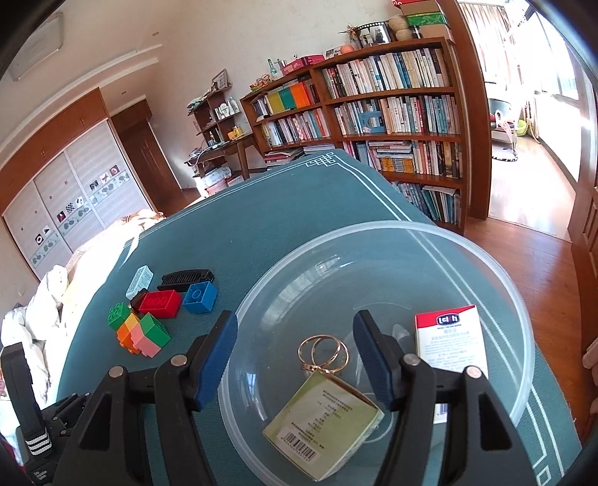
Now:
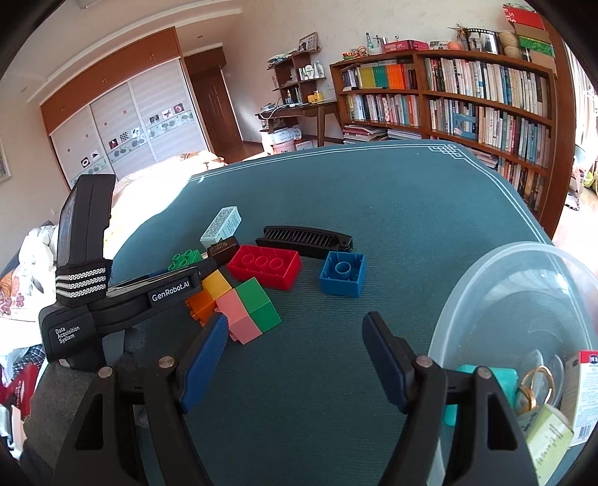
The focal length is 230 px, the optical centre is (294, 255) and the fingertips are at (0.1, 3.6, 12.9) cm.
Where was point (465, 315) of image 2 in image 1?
[263, 310]
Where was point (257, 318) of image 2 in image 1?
[152, 338]
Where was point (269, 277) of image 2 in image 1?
[158, 310]
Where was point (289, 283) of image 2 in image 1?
[172, 312]
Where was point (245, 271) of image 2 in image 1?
[146, 310]
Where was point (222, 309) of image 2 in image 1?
[132, 337]
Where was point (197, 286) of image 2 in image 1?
[122, 325]
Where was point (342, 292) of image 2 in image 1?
[199, 310]
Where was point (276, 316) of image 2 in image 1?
[166, 335]
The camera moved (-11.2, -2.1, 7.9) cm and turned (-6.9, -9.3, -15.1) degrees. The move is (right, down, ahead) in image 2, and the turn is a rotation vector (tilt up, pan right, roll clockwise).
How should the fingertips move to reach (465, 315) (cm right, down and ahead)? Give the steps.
In image 1: (263, 310)
Lens distortion: too large to triangulate
Estimated depth: about 11.7 cm
Right of the camera: about 11.2 cm
Down from the camera: about 3.9 cm
From the fingertips = (right, down, depth) - fingertips = (11.2, 3.9, 11.7) - (0.1, 3.6, 12.9) = (11.1, 0.3, -1.2) cm
Between the fingers? no
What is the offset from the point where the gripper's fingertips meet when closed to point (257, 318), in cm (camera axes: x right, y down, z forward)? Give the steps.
In image 1: (152, 338)
Lens distortion: too large to triangulate
Estimated depth: about 16.3 cm
Right of the camera: about -2.7 cm
Down from the camera: about 4.6 cm
From the fingertips = (right, down, depth) - fingertips = (-2.7, 4.6, 16.3) - (0.1, 3.6, 12.9) = (-2.8, 1.0, 3.4) cm
Between the fingers? no
